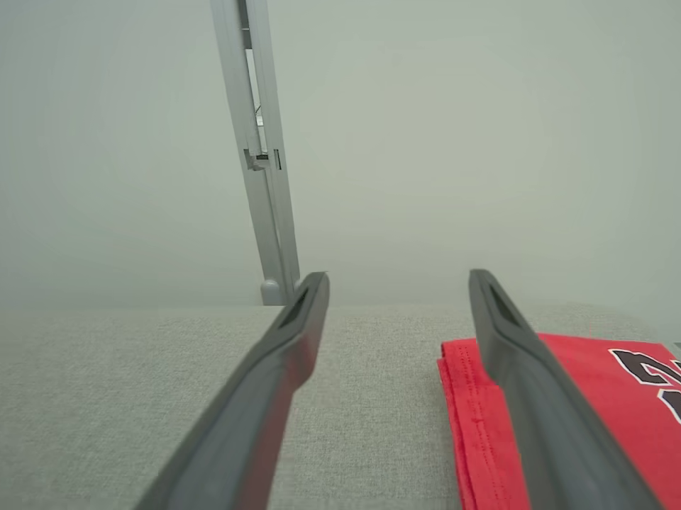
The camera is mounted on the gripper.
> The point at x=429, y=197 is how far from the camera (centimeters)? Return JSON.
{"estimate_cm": 62.7}
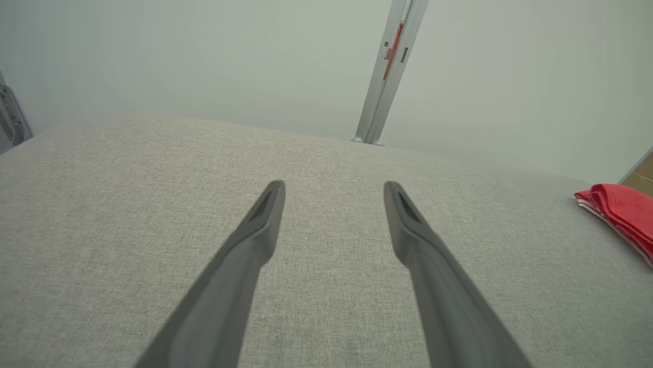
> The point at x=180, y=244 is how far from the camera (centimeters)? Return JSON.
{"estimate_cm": 20.1}
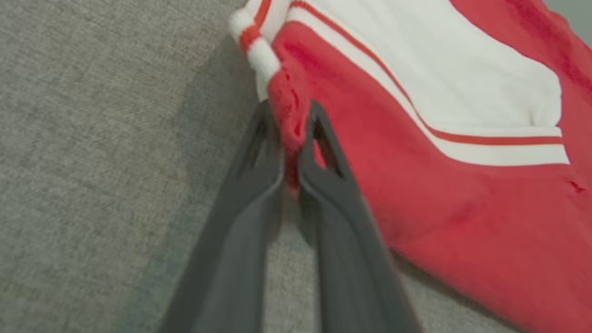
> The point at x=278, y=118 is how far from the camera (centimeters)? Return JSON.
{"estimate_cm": 9.6}
